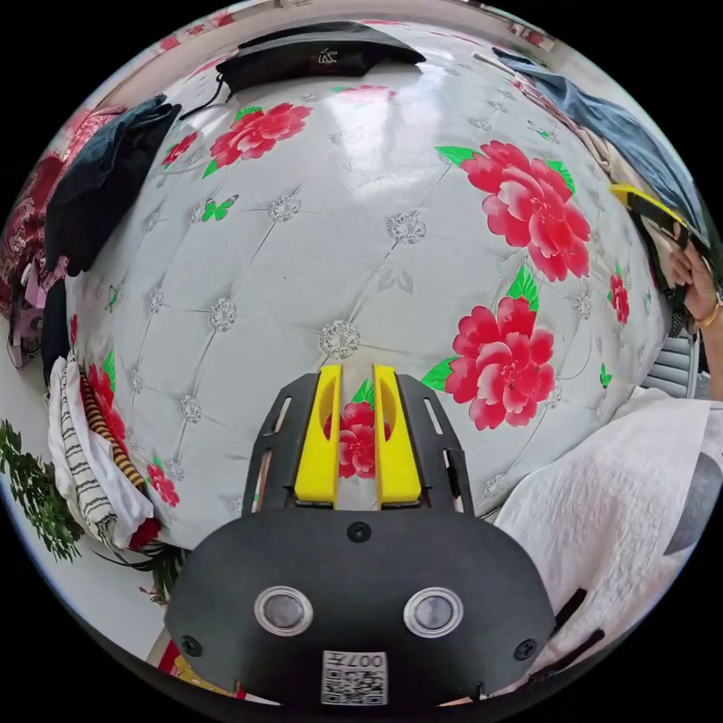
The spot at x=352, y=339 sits 17.9 cm from the camera.
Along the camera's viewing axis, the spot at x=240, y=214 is 16.9 cm out.
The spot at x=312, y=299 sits 17.6 cm from the camera.
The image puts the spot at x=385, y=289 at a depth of 17.3 cm.
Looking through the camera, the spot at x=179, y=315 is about 18.1 cm away.
